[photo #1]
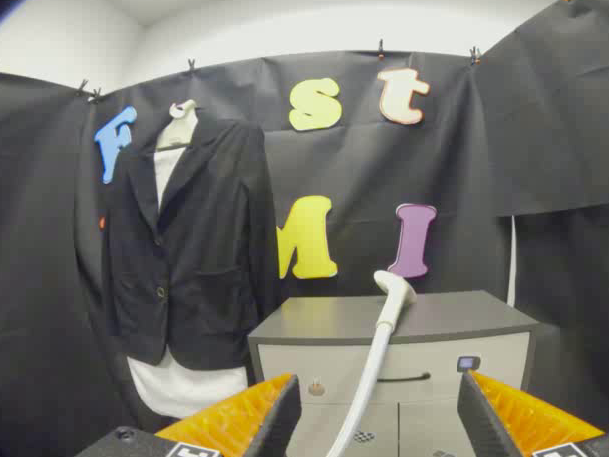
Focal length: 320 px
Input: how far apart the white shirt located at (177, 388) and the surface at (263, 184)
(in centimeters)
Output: About 59.2 cm, straight-line.
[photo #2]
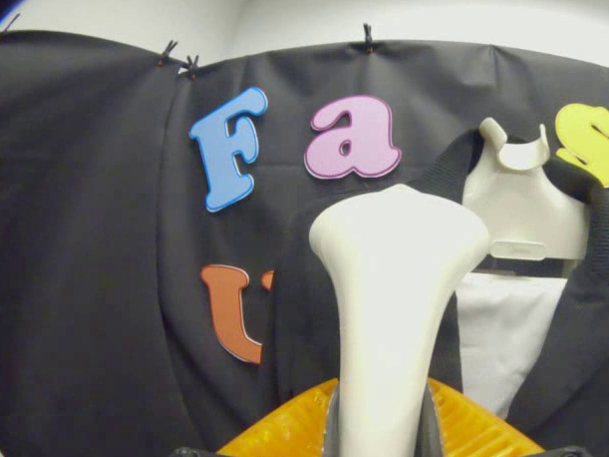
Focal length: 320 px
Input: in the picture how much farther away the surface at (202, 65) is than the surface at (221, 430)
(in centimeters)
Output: Close to 27.1 cm.
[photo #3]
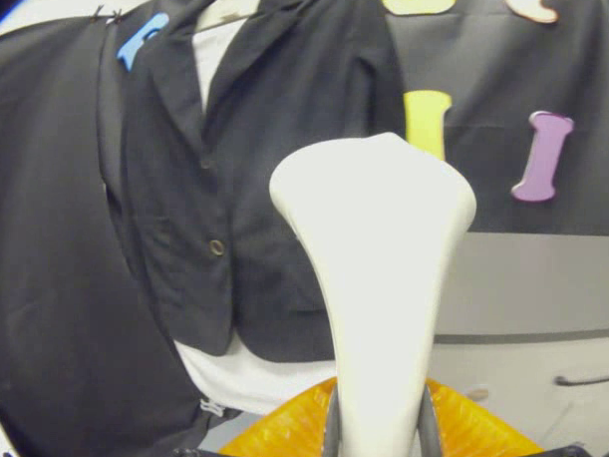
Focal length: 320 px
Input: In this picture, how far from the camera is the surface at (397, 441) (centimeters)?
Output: 8.6 cm, roughly.
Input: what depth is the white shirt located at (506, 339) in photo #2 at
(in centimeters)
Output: 19.0 cm from the camera.
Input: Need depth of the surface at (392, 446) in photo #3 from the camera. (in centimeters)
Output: The camera is 8.5 cm from the surface at (392, 446) in photo #3.
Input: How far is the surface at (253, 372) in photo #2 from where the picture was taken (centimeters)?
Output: Looks like 77.3 cm.
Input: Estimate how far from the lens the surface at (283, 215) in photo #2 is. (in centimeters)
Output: About 74.7 cm from the camera.
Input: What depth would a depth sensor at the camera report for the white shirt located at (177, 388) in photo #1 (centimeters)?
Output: Somewhere near 63.5 cm.
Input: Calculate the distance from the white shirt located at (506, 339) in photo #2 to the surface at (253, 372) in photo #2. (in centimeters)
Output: About 73.8 cm.
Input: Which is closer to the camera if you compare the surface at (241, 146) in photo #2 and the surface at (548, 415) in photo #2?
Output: The surface at (548, 415) in photo #2, I think.
